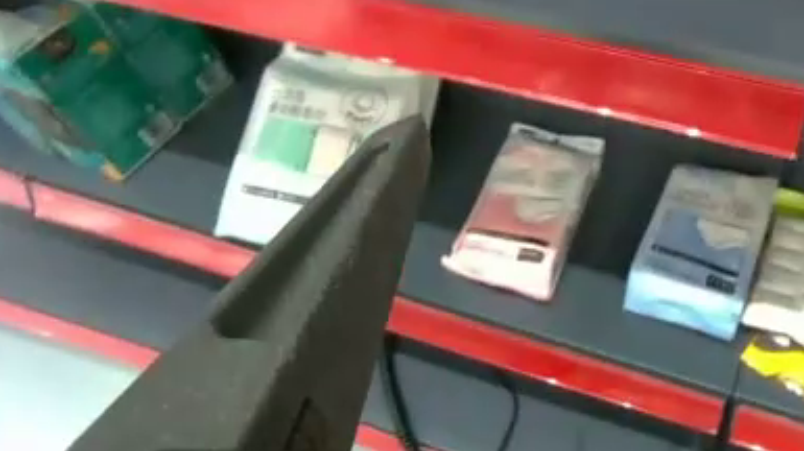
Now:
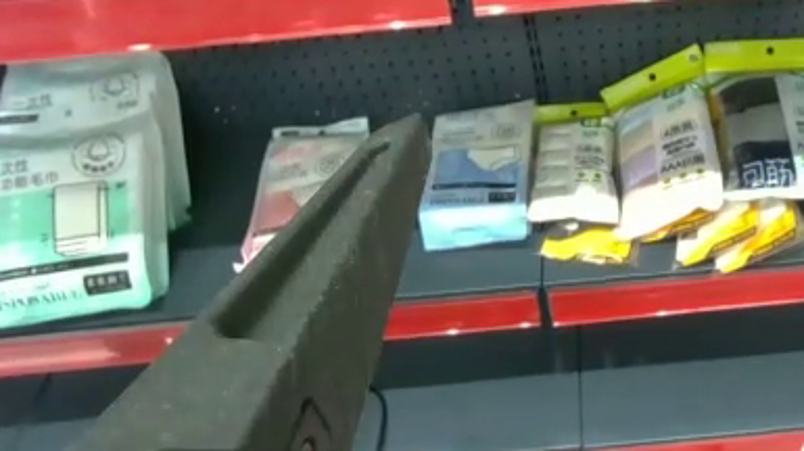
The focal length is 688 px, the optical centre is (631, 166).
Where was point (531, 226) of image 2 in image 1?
[740, 326]
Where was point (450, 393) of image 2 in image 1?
[581, 426]
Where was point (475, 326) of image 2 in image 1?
[649, 409]
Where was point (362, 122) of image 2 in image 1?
[598, 143]
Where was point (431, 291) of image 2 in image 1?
[614, 354]
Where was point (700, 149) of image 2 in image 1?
out of view
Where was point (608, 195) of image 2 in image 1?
out of view
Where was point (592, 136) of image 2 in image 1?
out of view
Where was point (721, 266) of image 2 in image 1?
out of view
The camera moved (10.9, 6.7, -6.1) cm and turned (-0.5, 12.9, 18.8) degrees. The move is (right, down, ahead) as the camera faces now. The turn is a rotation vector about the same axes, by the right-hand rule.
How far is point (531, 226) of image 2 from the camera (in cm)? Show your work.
In image 1: (740, 326)
Lens distortion: small
Corrected for the turn = (740, 326) rotated by (0.5, -12.9, -18.8) degrees = (631, 299)
Disparity in x = 631 - 531 = 100 px
Pixels from centre = 631 - 631 = 0 px
Depth = (focal length * move right - pixels from centre * move ahead) / disparity = (688 * 10.9 - 0 * (-6.1)) / 100 = (7499.2 - 0) / 100 = 7499.2 / 100 = 75.0 cm
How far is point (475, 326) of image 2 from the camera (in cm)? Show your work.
In image 1: (649, 409)
Lens distortion: small
Corrected for the turn = (649, 409) rotated by (0.5, -12.9, -18.8) degrees = (573, 410)
Disparity in x = 573 - 475 = 98 px
Pixels from centre = 573 - 631 = -58 px
Depth = (focal length * move right - pixels from centre * move ahead) / disparity = (688 * 10.9 - (-58) * (-6.1)) / 98 = (7499.2 - 353.8) / 98 = 7145.4 / 98 = 72.9 cm
